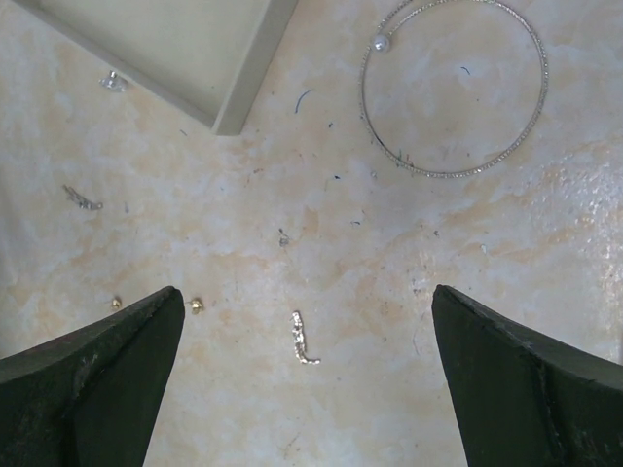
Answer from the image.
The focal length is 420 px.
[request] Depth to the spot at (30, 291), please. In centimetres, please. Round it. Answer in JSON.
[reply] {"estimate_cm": 44}
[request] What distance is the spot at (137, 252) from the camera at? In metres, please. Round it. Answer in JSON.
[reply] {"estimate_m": 0.37}
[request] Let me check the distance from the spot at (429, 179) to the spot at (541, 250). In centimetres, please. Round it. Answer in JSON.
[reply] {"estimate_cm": 8}
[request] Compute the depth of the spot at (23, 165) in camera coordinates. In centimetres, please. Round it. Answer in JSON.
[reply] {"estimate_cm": 41}
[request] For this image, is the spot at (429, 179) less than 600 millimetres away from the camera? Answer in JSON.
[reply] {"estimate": true}
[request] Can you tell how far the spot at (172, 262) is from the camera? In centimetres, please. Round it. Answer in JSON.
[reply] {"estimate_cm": 36}
